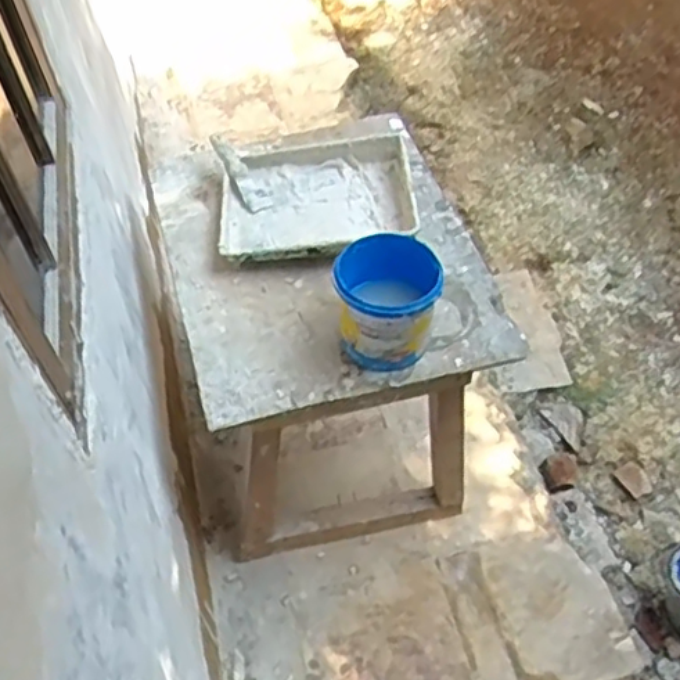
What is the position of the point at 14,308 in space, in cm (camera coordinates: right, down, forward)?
(-31.2, -3.1, 75.7)

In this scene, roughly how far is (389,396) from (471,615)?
55.4cm

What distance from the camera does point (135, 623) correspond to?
92.5cm

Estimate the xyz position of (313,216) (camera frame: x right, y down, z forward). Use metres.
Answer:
(-0.049, -0.231, 1.477)

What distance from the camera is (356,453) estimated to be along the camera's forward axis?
5.747ft

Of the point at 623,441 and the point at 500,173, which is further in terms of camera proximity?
the point at 500,173

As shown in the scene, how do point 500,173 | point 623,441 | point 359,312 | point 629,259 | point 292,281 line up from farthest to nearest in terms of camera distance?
point 500,173, point 629,259, point 623,441, point 292,281, point 359,312

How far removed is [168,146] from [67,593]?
6.587 ft

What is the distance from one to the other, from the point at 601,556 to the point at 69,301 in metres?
1.34

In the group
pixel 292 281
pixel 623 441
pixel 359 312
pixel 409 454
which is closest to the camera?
pixel 359 312

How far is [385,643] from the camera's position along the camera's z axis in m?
1.53

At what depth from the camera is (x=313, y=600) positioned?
61.99 inches

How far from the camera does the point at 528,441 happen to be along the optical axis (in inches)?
75.83

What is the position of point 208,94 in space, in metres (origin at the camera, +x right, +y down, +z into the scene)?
(-0.449, -0.837, 2.684)

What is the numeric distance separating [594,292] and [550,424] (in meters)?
0.50

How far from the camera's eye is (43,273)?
0.94m

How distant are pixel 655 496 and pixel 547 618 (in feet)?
1.63

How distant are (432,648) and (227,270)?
821 mm

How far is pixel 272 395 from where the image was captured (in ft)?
4.08

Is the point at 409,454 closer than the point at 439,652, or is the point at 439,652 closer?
the point at 439,652

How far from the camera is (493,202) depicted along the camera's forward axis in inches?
99.66

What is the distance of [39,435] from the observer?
2.410 feet

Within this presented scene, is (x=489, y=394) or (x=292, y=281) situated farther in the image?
(x=489, y=394)
